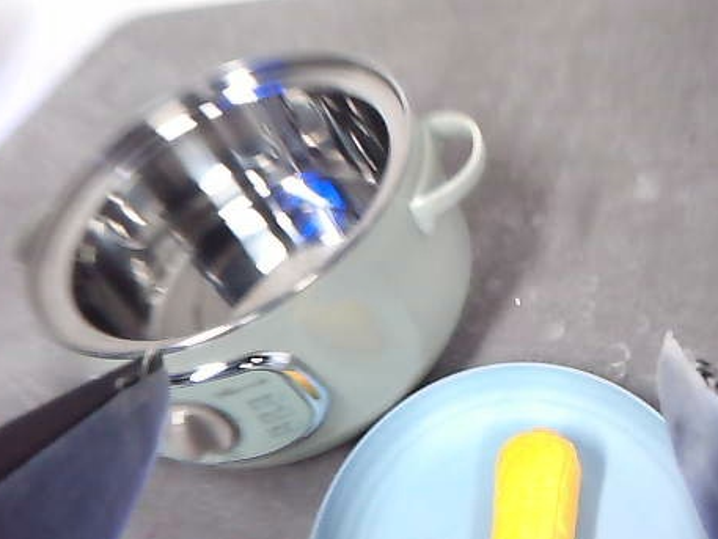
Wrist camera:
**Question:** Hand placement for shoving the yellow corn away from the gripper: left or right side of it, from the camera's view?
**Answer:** left

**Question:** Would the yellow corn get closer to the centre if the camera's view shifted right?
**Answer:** yes

